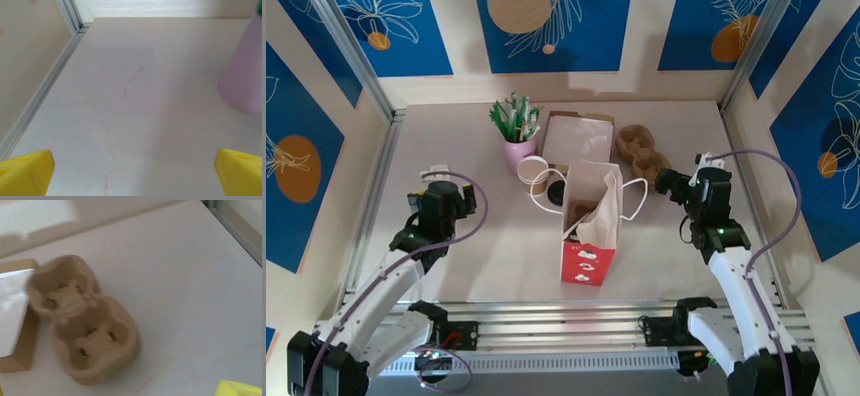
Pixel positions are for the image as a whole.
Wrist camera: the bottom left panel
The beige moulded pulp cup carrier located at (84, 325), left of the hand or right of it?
left
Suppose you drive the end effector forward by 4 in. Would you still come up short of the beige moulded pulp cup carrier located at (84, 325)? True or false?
true
